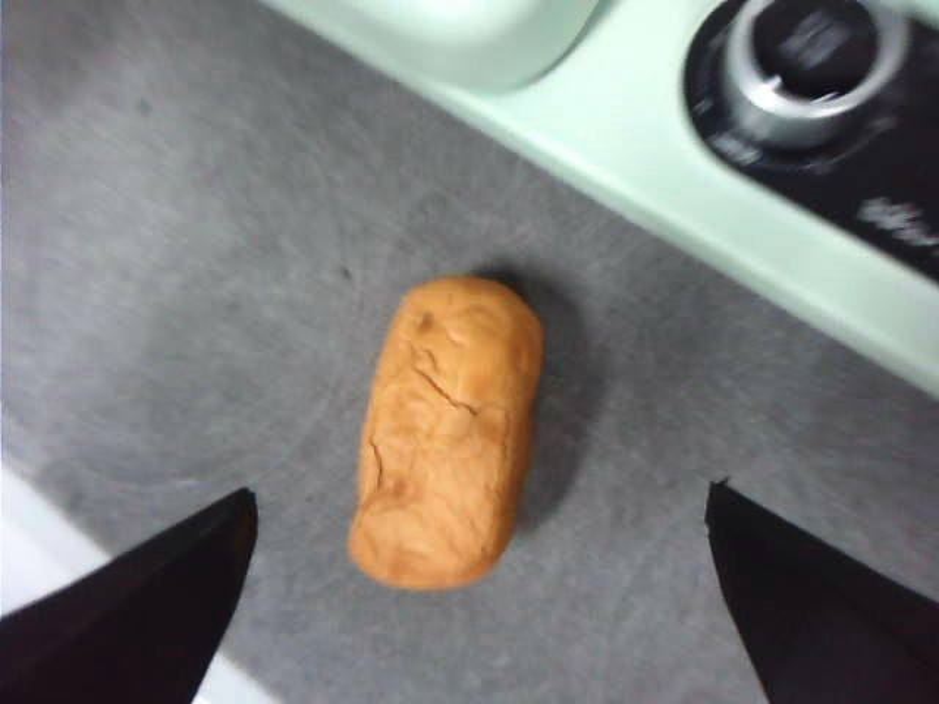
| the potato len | 8.9 centimeters |
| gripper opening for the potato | 4.8 centimeters |
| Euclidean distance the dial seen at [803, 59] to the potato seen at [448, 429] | 11.8 centimeters |
